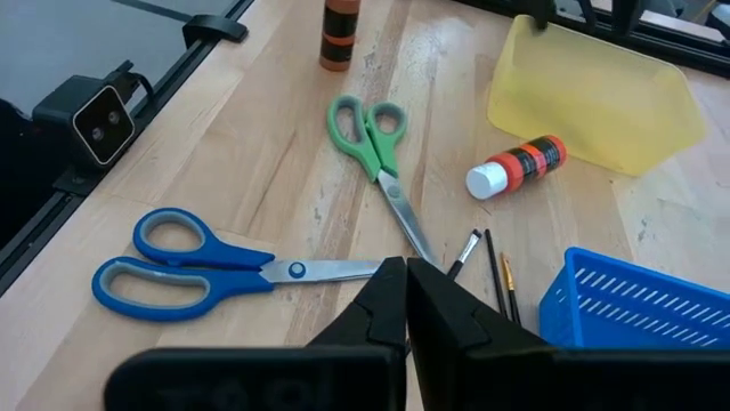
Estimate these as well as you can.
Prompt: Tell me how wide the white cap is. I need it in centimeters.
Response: Approx. 3.2 cm

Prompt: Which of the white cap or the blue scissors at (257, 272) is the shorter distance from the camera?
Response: The blue scissors

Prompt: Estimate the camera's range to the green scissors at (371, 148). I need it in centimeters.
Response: Approx. 31.2 cm

